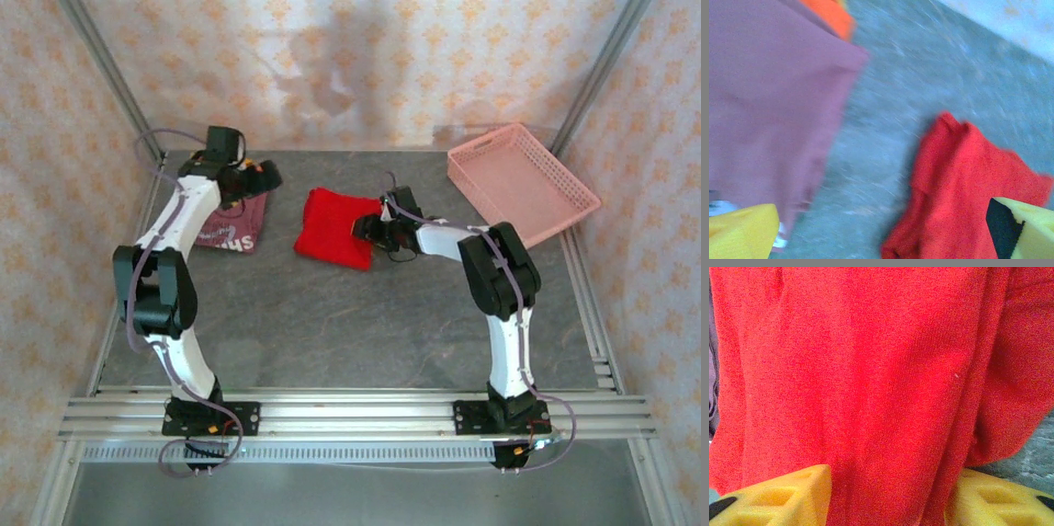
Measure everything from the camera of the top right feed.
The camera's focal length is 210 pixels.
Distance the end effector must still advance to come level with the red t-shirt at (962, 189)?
Something like 12.2cm.
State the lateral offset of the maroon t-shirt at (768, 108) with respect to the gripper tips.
My estimate is 9.8cm left.
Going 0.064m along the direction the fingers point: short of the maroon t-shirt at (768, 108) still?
Yep.
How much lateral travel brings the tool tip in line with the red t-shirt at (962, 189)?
9.4cm right to line up with the red t-shirt at (962, 189).
